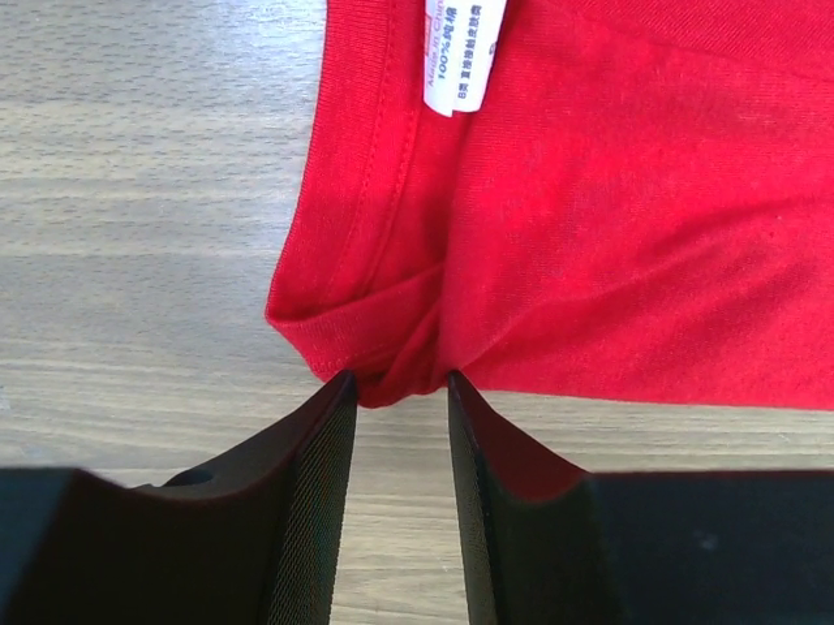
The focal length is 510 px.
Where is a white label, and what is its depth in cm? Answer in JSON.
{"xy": [461, 26], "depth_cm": 9.7}
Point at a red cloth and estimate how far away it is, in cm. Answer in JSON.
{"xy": [613, 233], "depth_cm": 12.9}
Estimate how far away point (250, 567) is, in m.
0.061
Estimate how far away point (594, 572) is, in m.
0.034
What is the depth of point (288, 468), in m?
0.079
